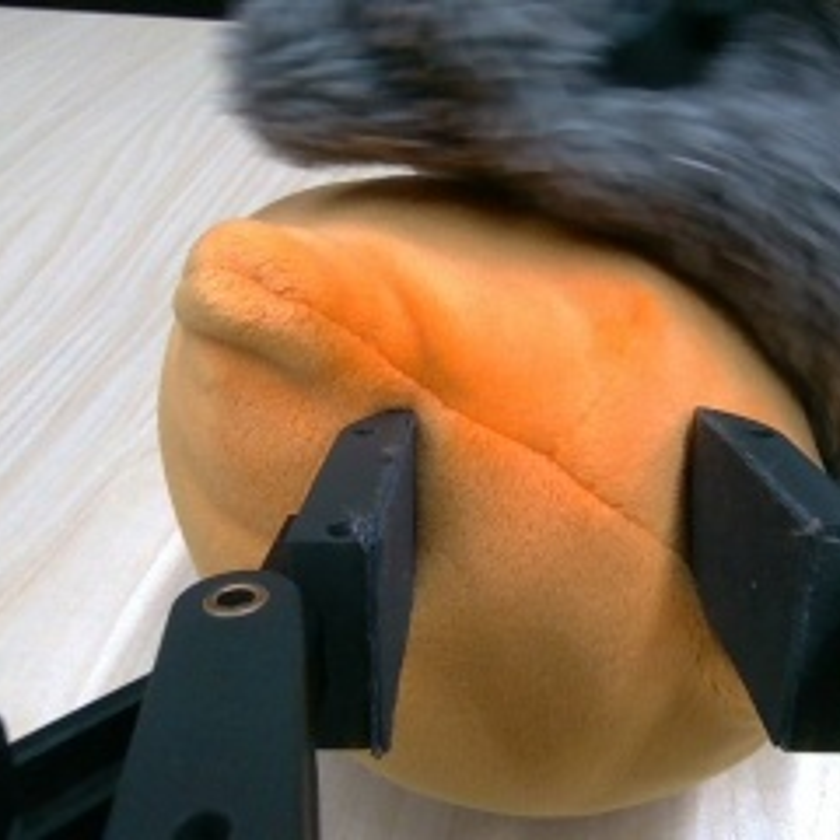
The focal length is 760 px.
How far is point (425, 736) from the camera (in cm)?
10.2
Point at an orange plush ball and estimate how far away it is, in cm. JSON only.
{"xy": [498, 526], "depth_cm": 9.3}
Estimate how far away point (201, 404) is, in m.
0.10
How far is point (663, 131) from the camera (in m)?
0.11
